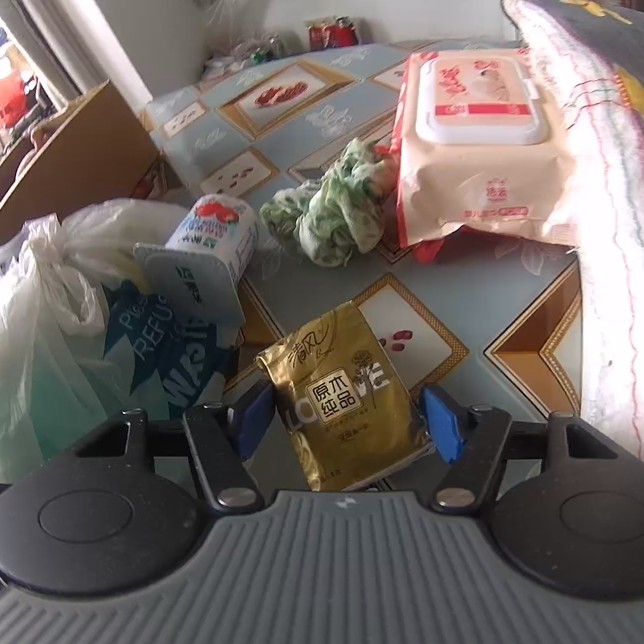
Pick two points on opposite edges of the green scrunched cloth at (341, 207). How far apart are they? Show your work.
Physical span ≈ 8.3 cm
Endpoints: (285, 247), (397, 170)
Apparent span = sqrt((397 - 285)^2 + (247 - 170)^2) = 136 px
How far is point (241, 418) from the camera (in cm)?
9.8
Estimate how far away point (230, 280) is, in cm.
18.8
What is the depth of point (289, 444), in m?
0.180
